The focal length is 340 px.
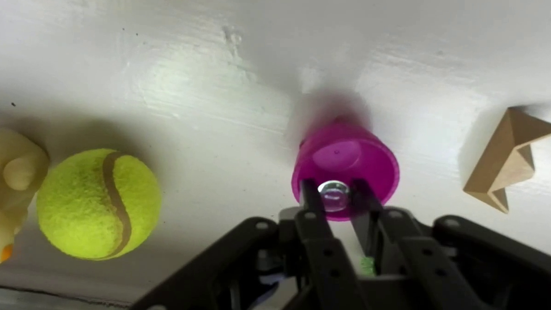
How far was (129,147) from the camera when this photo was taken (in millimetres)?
215

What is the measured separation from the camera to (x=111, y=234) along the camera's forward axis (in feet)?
0.585

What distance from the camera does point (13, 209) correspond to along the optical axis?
187 mm

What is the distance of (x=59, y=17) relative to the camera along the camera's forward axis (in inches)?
6.74

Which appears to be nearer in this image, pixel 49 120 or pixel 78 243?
pixel 78 243

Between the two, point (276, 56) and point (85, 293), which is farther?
point (85, 293)

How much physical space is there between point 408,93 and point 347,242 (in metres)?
0.127

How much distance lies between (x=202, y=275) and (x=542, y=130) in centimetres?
19.8

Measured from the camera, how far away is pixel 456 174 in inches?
8.95

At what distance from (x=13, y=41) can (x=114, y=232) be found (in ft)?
0.371

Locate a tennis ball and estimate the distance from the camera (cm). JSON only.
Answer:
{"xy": [99, 204], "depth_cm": 17.3}

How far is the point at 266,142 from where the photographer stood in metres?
0.213

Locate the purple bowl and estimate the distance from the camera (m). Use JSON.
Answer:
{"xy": [376, 165], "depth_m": 0.198}

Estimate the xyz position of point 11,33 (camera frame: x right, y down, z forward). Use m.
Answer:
(-0.137, -0.063, 0.176)

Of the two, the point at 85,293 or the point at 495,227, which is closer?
the point at 495,227

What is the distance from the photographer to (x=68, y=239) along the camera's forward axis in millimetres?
173

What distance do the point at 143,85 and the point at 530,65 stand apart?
0.213m

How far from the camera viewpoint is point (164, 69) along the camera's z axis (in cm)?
18.6

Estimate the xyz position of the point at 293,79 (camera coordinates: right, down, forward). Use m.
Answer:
(0.010, -0.042, 0.190)
